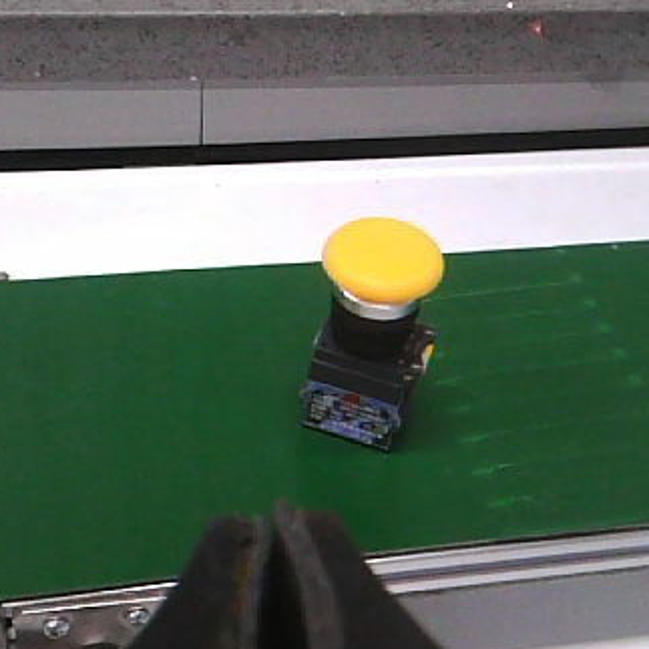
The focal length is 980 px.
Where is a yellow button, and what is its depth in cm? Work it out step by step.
Position in the image: (380, 258)
Opposite edges: (324, 261), (443, 261)
Apparent size = 443 - 324 = 119 px
Real size ≈ 3.6 cm
Depth = focal length · real size / apparent size = 980 · 3.6 / 119 = 29.6 cm
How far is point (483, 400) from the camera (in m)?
0.367
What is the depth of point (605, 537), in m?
0.329
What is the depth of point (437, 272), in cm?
29.9
